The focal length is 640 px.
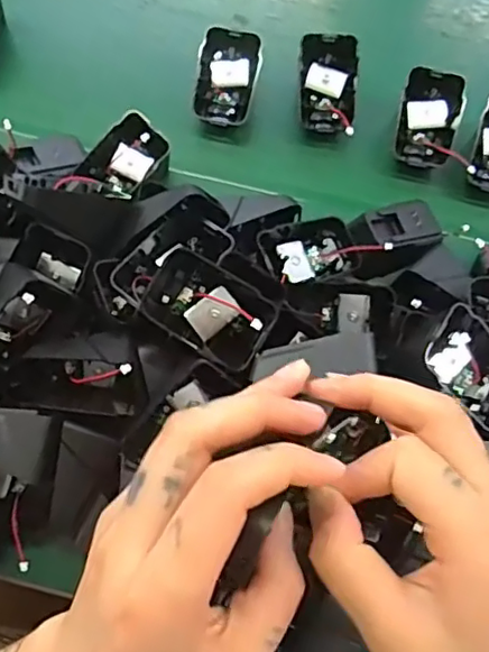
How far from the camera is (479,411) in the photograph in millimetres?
370

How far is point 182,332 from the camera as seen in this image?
343 mm

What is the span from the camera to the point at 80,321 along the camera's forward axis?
37.6 cm

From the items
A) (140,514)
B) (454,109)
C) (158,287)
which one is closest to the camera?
(140,514)

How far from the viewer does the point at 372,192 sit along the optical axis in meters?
0.49

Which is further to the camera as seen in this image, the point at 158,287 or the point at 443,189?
the point at 443,189

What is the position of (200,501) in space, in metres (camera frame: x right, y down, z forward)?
(-0.014, 0.055, 0.199)

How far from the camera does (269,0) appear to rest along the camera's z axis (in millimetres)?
530

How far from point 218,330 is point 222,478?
0.529 ft

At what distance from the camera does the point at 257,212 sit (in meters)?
0.42

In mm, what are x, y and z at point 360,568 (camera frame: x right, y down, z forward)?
(40, 84, 224)

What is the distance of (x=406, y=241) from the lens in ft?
1.40

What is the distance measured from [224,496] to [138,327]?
191 millimetres

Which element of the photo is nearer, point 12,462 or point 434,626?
point 434,626

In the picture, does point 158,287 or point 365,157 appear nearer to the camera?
point 158,287

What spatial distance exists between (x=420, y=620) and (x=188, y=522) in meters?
0.09

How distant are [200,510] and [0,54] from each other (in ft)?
1.49

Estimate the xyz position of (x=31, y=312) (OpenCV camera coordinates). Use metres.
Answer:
(-0.122, -0.008, 0.364)

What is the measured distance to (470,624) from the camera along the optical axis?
212mm

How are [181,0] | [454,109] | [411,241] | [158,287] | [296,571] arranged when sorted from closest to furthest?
[296,571], [158,287], [411,241], [454,109], [181,0]

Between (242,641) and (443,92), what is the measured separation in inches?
15.95

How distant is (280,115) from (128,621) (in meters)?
0.41

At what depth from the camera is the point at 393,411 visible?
0.802 ft
